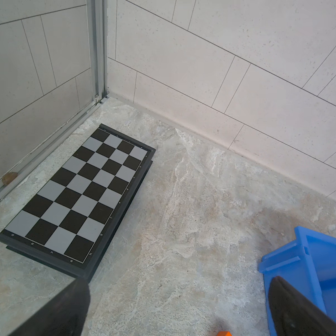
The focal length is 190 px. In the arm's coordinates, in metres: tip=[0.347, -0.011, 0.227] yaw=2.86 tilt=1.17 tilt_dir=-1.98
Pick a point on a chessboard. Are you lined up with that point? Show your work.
Chessboard: pixel (81, 197)
Spot straight below the gripper: (135, 314)
Offset right in the image ≈ -0.103 m
Offset up in the image ≈ 0.130 m
Image right, in the arm's axes = (cos(yaw), sin(yaw)) = (cos(2.86), sin(2.86)) = (-0.961, 0.278)
Image up, in the arm's axes = (-sin(yaw), cos(yaw)) = (-0.278, -0.961)
Move = offset right × image right + offset up × image up = -0.103 × (-0.961, 0.278) + 0.130 × (-0.278, -0.961) = (0.063, -0.154) m
Goal = tip + move = (0.347, -0.011) + (0.063, -0.154) = (0.410, -0.165) m
Distance to move = √(0.063² + (-0.154)²) = 0.166 m
Lined up (within 0.02 m)? 0.166 ≥ 0.02, so no
